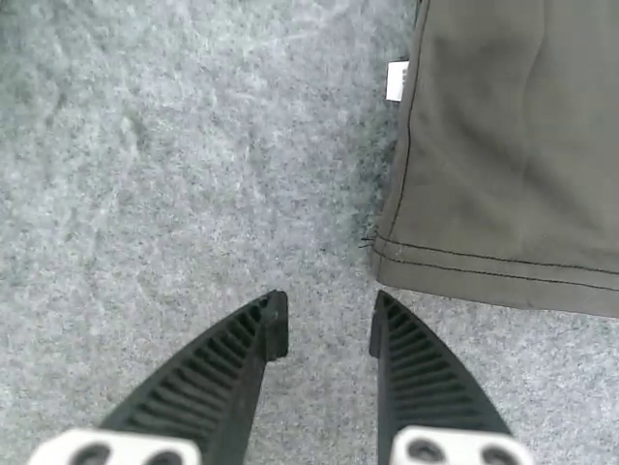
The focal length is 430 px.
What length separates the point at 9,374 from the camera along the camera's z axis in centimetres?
19.1

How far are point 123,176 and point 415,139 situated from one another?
118mm

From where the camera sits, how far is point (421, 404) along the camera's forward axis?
0.088 meters

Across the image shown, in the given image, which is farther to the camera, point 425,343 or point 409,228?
point 409,228

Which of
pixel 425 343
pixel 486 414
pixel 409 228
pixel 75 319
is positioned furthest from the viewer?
pixel 75 319

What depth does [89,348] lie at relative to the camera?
19.1cm

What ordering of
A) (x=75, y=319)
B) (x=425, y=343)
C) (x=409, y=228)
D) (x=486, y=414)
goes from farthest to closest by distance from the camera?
(x=75, y=319) → (x=409, y=228) → (x=425, y=343) → (x=486, y=414)

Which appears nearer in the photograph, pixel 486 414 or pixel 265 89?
pixel 486 414

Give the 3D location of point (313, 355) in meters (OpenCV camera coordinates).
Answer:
(-0.002, 0.056, 0.201)

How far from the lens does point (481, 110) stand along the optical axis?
0.166 m

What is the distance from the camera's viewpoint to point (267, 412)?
0.203 m

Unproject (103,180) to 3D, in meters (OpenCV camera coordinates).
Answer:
(-0.088, -0.021, 0.179)

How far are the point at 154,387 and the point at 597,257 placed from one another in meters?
0.176

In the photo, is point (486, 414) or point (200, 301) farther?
point (200, 301)

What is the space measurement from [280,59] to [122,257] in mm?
105

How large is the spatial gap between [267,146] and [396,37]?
0.225ft

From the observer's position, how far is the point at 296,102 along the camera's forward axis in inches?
7.07

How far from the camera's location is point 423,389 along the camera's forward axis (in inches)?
3.62

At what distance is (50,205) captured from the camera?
0.179 m

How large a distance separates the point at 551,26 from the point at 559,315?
0.418 ft

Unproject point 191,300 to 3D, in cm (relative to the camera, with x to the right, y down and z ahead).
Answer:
(-5.5, 3.0, 19.1)

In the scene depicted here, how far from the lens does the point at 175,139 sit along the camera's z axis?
0.585 feet
